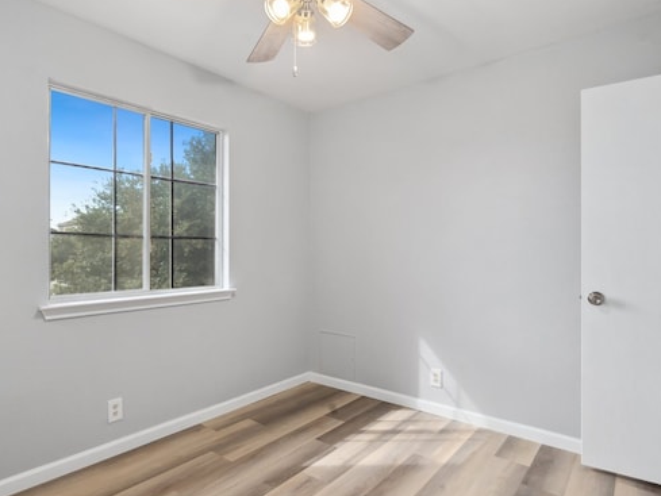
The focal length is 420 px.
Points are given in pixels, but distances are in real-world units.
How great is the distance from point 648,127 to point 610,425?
1.50 m

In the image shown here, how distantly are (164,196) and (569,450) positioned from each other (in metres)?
2.90

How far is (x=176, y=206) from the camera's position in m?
2.77

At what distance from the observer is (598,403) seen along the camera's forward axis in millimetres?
2284

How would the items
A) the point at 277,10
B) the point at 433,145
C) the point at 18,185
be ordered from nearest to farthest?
the point at 277,10 → the point at 18,185 → the point at 433,145

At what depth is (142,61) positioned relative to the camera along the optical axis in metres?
2.48

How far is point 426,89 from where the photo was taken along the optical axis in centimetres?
310

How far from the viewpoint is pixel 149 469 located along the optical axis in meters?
2.17

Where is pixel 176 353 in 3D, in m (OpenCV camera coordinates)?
(-1.00, 0.68, 2.65)

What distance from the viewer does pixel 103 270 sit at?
7.69 feet

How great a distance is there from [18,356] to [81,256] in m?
0.59

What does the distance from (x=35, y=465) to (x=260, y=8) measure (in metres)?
2.57

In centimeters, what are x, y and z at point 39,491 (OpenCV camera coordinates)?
(-142, 119, 193)

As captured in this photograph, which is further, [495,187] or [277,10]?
[495,187]

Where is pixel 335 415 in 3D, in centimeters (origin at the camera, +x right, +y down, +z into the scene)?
(3, 119, 298)

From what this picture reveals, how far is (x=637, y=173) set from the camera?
7.27 feet

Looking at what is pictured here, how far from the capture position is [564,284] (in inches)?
101

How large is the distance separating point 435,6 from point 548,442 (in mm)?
2536

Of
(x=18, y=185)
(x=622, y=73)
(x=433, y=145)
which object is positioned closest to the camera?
(x=18, y=185)

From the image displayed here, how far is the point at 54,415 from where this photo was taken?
206 centimetres

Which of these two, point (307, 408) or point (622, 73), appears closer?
point (622, 73)

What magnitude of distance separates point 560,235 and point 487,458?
1.35 m

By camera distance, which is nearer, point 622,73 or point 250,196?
point 622,73
